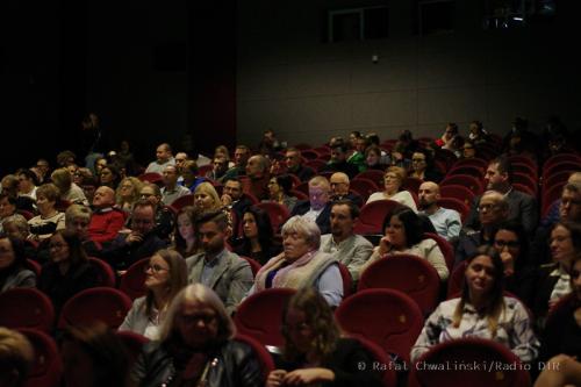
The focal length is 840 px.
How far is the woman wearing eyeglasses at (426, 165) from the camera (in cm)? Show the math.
Edge pixels: (409, 174), (442, 174)
Physical size ≈ 29.8 cm
Size in the image = 442 − 409 = 33 px
Distance from the camera = focal length × physical size / size in the image = 840 × 29.8 / 33 = 758.5 cm
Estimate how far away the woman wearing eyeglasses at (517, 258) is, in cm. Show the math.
Edge pixels: (505, 222), (527, 305)
Physical size ≈ 39.8 cm
Size in the image = √((527 − 505)² + (305 − 222)²) = 86 px
Distance from the camera = focal length × physical size / size in the image = 840 × 39.8 / 86 = 388.7 cm
